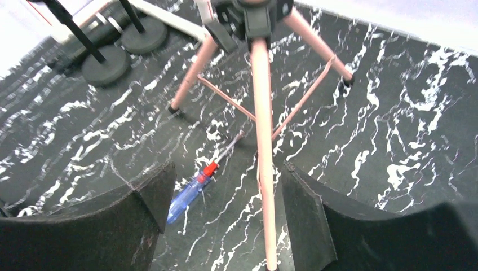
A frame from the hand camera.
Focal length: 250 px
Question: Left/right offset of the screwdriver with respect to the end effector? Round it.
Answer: Left by 5 centimeters

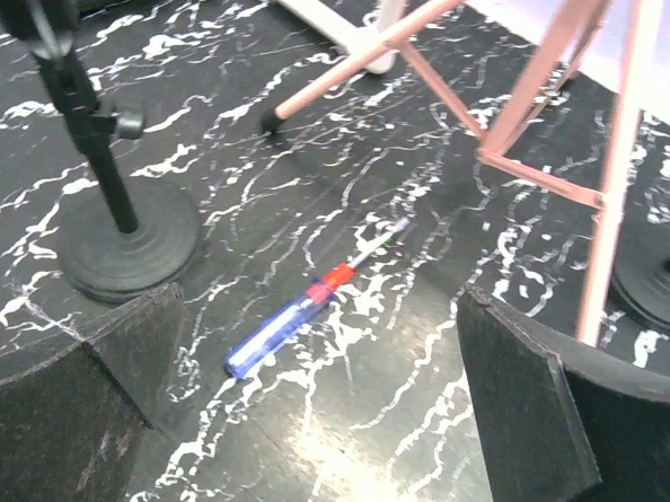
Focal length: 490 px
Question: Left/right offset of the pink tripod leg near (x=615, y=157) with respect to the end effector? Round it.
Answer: Right by 18 centimeters

